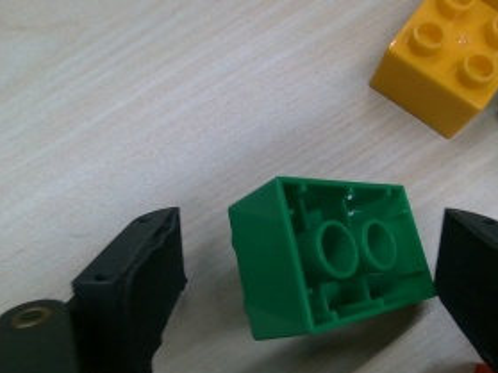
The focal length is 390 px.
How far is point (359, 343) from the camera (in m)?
0.106
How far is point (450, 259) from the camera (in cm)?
8.6
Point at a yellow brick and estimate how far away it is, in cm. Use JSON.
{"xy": [456, 49], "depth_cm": 10.8}
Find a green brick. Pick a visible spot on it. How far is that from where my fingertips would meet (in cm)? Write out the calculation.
Where the fingertips would meet: at (309, 240), depth ≈ 11.4 cm
Green brick: at (343, 240), depth ≈ 7.6 cm
Ahead = object depth − fingertip depth = 7.6 − 11.4 = -3.8 cm
Right of the fingertips ≈ 0.4 cm
Down from the fingertips ≈ -0.2 cm
Total distance = √(ahead² + right² + down²) = √((-3.8)² + 0.4² + (-0.2)²) = 3.8 cm
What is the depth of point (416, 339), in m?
0.107
